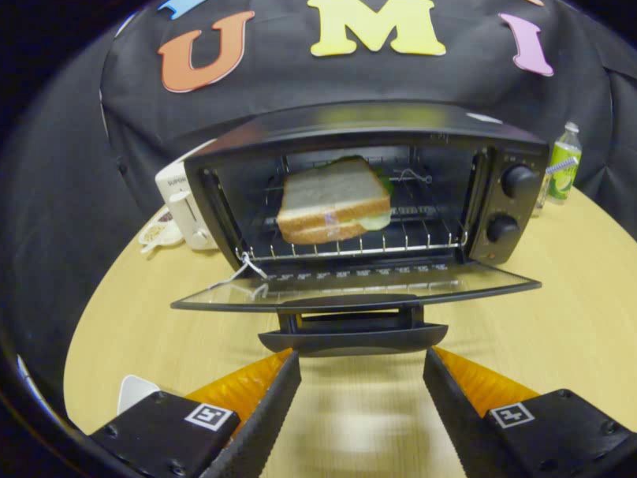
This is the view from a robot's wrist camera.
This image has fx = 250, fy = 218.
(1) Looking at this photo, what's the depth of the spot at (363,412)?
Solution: 6.4 inches
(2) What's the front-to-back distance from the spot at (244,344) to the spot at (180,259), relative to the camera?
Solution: 5.9 inches
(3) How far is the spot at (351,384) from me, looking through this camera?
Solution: 7.4 inches
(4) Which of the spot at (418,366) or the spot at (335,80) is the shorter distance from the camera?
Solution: the spot at (418,366)
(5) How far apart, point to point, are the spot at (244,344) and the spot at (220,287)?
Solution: 4.1 inches
